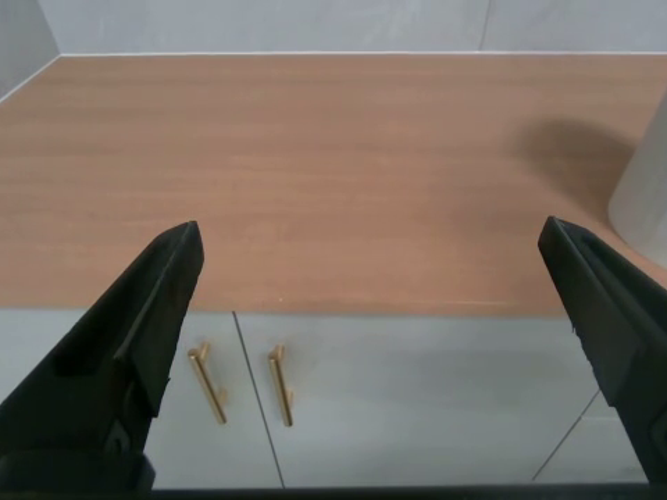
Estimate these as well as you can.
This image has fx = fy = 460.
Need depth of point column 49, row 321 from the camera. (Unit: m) 0.43 meters
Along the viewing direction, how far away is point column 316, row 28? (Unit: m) 0.82 meters
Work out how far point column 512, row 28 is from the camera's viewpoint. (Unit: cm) 80 centimeters
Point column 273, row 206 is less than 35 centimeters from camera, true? No
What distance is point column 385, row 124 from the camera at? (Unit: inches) 25 inches
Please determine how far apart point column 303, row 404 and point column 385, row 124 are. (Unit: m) 0.39 meters
